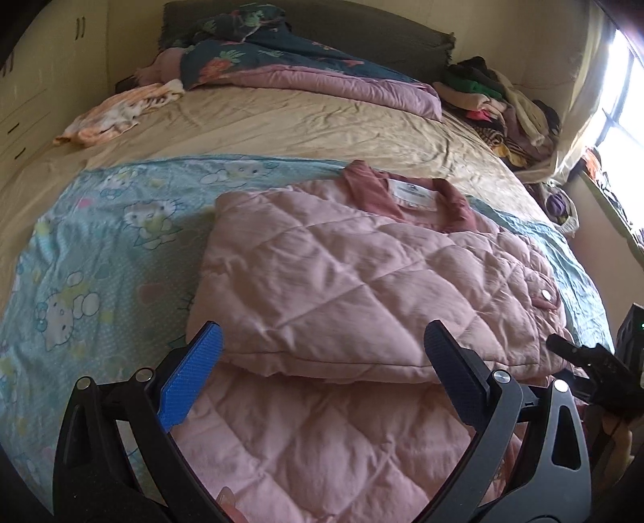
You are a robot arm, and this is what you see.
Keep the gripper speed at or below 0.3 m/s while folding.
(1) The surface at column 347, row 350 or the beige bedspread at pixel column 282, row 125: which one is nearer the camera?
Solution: surface at column 347, row 350
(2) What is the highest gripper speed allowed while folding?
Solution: The highest gripper speed allowed is 0.3 m/s.
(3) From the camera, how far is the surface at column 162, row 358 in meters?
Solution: 0.177
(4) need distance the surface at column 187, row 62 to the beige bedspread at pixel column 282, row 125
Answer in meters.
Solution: 0.759
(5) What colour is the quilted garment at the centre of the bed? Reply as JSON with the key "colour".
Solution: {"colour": "pink"}
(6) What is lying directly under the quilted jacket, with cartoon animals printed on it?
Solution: A light blue cloth with cartoon animals is under the jacket.
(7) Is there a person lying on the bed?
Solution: No, nobody is lying on the bed.
